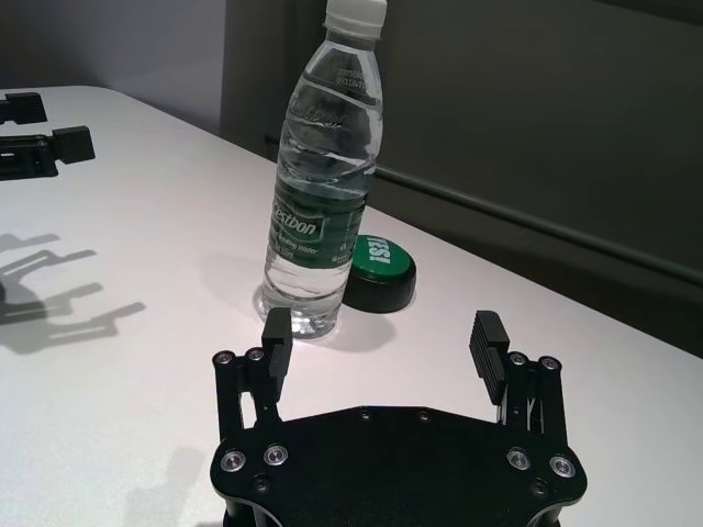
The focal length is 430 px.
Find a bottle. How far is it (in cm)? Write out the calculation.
Position in the image: (320, 187)
Edge pixels: (277, 157), (372, 175)
Apparent size = sqrt((372 - 277)**2 + (175 - 157)**2) = 97 px
True size ~ 5.9 cm
Depth = focal length * true size / apparent size = 430 * 5.9 / 97 = 26.2 cm
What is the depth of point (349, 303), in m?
0.37
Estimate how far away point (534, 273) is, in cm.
99.8
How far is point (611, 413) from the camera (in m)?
0.34
